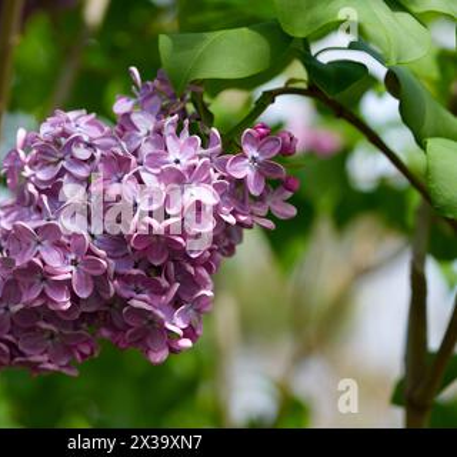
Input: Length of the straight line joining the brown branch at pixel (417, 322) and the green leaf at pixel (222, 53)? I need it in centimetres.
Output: roughly 14.8 cm
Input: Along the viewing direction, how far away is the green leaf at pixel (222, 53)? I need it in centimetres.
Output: roughly 56.9 cm
